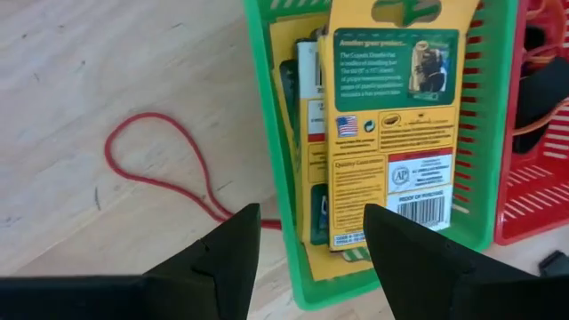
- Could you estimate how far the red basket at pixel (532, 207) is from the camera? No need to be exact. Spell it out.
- eighteen centimetres
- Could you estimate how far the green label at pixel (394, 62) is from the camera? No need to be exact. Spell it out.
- twelve centimetres
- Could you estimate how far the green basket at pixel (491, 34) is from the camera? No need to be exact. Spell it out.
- thirteen centimetres
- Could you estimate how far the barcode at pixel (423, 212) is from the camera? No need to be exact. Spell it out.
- fourteen centimetres
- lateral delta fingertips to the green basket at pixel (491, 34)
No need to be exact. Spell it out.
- eight centimetres to the right
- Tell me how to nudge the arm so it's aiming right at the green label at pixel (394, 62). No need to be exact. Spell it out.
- four centimetres to the right, five centimetres up
